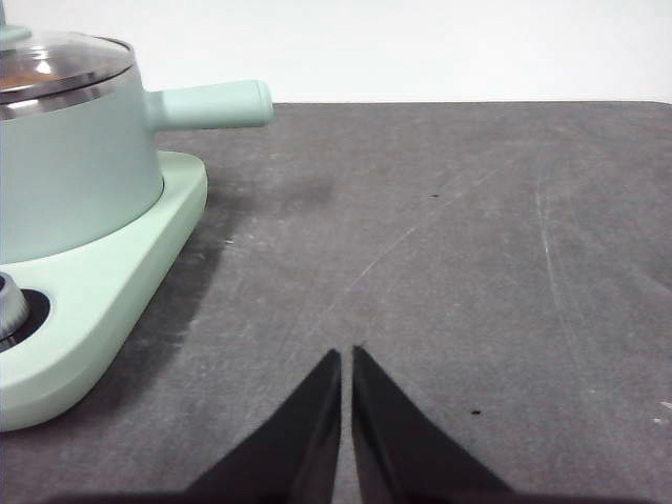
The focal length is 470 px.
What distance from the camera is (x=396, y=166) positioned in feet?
1.66

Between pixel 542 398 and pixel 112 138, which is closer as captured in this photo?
pixel 542 398

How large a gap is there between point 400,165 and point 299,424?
1.466 feet

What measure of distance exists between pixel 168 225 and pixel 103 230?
0.123 ft

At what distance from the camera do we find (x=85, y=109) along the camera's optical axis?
0.26 m

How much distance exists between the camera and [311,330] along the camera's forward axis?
0.981 ft

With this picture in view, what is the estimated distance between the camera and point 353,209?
0.43m

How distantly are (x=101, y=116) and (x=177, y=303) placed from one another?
126 millimetres

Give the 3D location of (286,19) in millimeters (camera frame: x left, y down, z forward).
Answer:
(66, -311, 636)

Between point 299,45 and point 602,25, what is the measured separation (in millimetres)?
401

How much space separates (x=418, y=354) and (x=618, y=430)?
107 mm

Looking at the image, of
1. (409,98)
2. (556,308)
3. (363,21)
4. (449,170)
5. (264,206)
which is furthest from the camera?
(409,98)

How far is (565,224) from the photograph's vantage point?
400 mm

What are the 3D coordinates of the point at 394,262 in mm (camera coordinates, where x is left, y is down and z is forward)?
(-45, 8, 359)

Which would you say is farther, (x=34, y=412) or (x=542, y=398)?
(x=542, y=398)

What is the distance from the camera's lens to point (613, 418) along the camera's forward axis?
242 millimetres

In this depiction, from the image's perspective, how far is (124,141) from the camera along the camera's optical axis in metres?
0.29

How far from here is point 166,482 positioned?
0.719ft

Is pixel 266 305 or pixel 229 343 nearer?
pixel 229 343

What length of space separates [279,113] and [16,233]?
0.45 m

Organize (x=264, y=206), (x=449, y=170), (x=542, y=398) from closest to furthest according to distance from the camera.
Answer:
(x=542, y=398) < (x=264, y=206) < (x=449, y=170)

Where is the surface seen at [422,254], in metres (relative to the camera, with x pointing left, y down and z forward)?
(-0.067, 0.002, 0.368)

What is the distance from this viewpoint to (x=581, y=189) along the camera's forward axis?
45.2 cm
